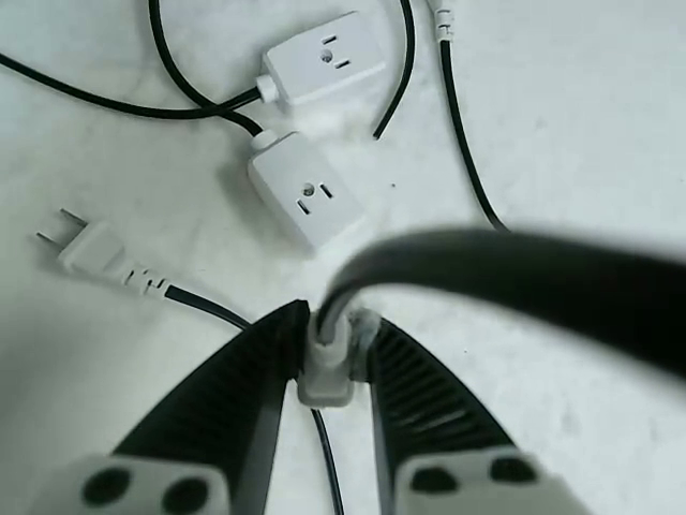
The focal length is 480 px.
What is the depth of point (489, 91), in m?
0.248
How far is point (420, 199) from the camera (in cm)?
23.1
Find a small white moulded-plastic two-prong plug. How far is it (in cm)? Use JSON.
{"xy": [97, 254], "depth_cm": 18.1}
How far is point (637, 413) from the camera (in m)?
0.243
